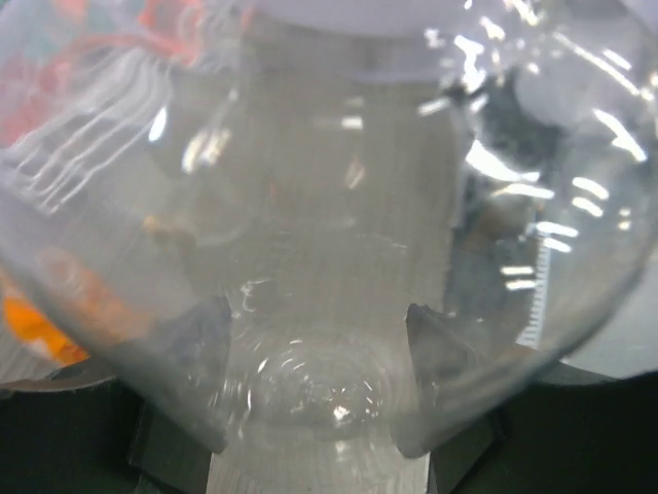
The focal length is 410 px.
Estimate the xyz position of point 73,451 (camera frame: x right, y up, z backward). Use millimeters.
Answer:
(-36, -29, -57)

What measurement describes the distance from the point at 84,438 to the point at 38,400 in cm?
1.3

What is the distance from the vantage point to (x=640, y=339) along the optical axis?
423 mm

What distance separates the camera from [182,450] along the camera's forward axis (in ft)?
0.31

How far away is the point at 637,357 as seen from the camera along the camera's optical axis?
1.344 ft

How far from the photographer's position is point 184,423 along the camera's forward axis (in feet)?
0.31

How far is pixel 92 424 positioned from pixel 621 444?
7.0 cm

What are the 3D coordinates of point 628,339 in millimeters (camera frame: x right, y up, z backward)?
(315, -95, -421)

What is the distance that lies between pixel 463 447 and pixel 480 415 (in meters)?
0.01

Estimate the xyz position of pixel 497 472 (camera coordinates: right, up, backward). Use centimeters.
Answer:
(3.1, -4.2, -7.5)

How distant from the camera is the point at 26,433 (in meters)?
0.05

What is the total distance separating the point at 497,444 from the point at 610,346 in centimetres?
43.2

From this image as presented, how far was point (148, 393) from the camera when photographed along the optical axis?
3.03 inches

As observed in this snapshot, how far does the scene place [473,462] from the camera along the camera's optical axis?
8.4 centimetres

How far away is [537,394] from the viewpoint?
0.195 feet

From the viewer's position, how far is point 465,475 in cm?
8.9
